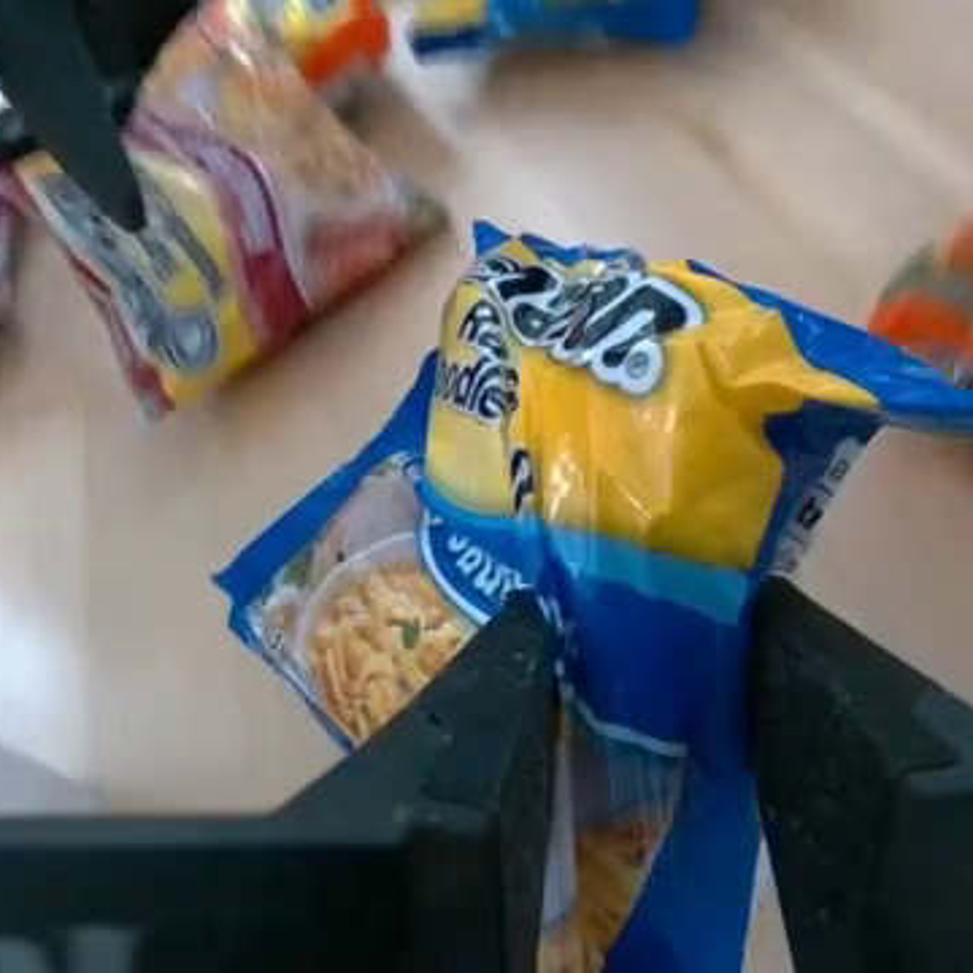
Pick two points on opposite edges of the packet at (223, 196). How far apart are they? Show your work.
Actual size ≈ 9.9 cm
Edge pixels: (96, 305), (327, 109)
Size in the image = √((327 − 96)² + (305 − 109)²) = 303 px
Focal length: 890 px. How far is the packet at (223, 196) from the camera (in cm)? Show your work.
Depth = focal length × actual size / size in the image = 890 × 9.9 / 303 = 29.1 cm
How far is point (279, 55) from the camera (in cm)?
29.9
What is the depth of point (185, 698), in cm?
23.4
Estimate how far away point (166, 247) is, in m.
0.281
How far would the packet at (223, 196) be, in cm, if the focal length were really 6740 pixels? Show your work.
Depth = focal length × actual size / size in the image = 6740 × 9.9 / 303 = 220.2 cm
